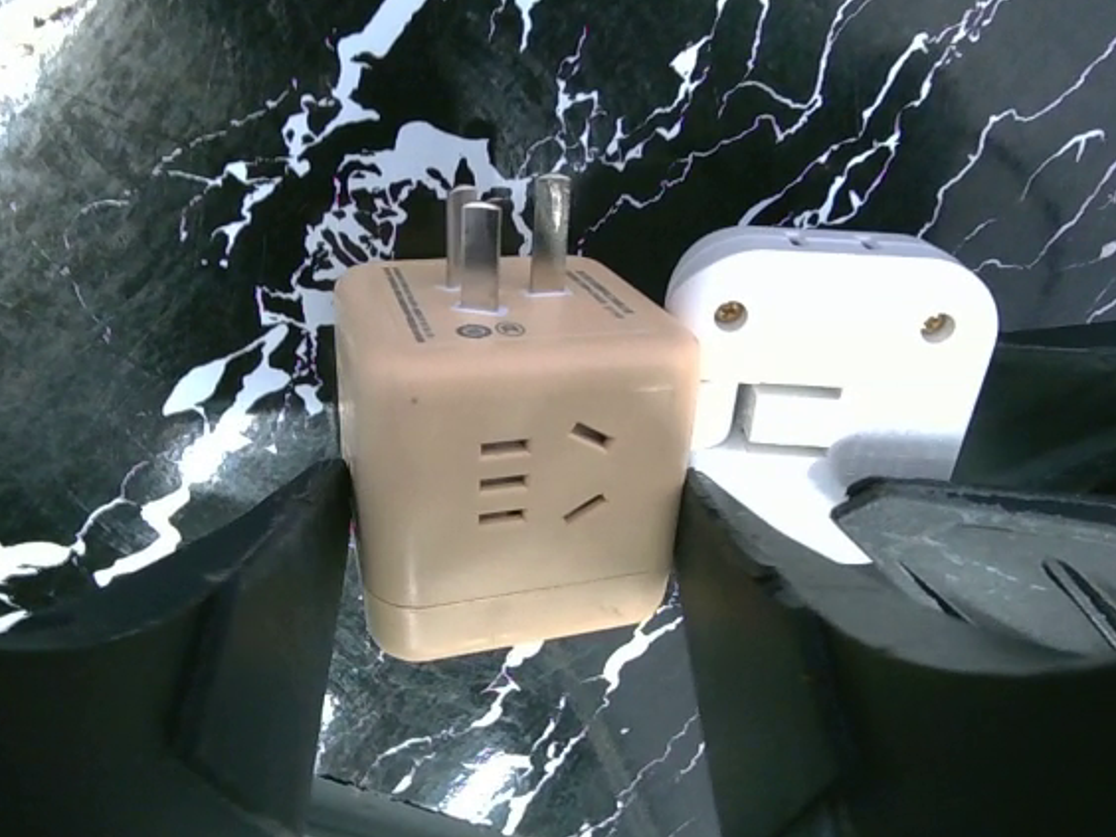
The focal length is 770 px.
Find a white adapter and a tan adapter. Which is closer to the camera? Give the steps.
White adapter: pixel (845, 343), depth ≈ 14.2 cm
Tan adapter: pixel (519, 392), depth ≈ 11.5 cm
Comparison: 11.5 < 14.2
Answer: tan adapter
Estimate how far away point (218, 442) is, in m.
0.164
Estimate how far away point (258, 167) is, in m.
0.143
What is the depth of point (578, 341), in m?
0.119
